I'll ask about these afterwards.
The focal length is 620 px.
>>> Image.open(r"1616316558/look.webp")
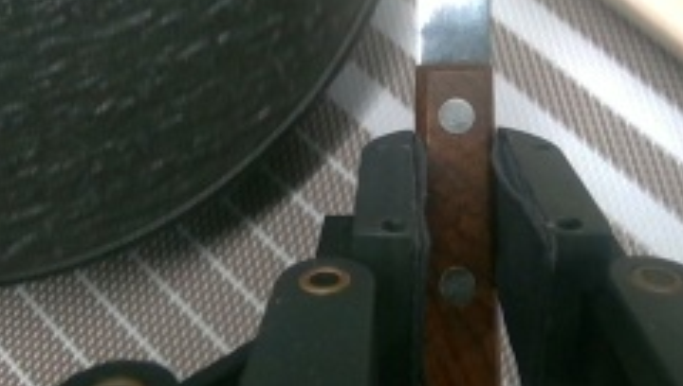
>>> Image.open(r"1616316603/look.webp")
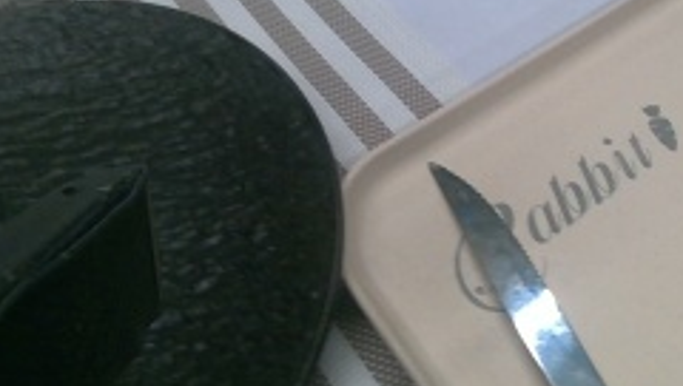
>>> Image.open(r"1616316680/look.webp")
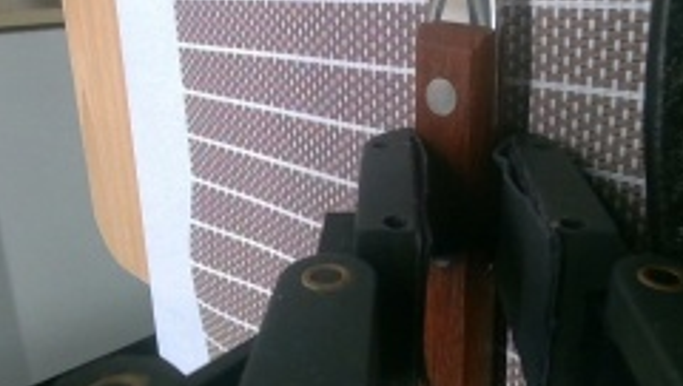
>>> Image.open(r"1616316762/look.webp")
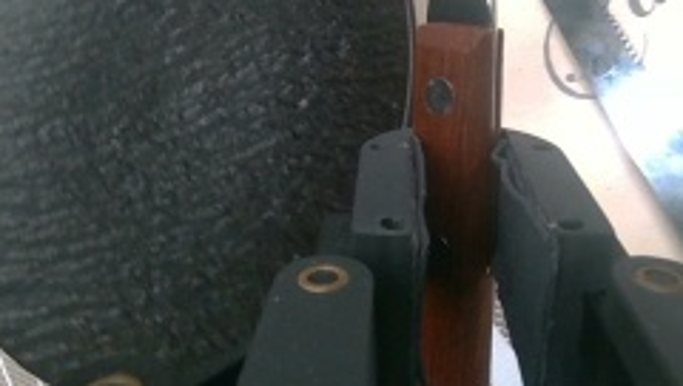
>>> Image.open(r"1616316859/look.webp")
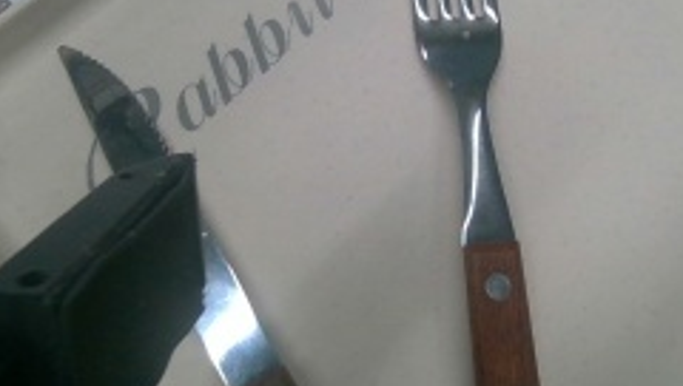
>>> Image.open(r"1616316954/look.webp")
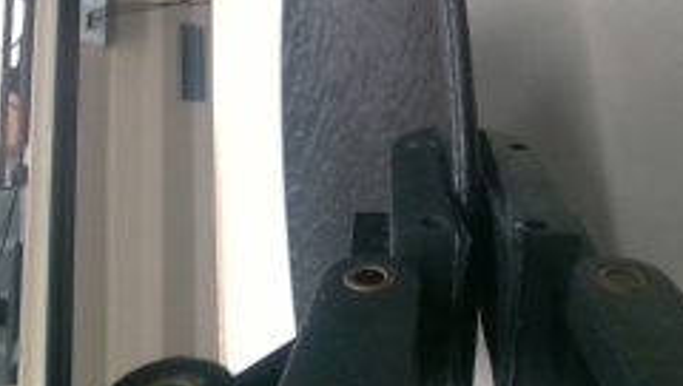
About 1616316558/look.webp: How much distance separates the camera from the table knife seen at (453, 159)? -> 9.3 centimetres
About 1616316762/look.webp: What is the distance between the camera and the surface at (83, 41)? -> 25.2 centimetres
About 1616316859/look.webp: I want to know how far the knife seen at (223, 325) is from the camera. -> 15.3 centimetres
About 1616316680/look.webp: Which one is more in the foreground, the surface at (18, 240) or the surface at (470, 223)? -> the surface at (470, 223)
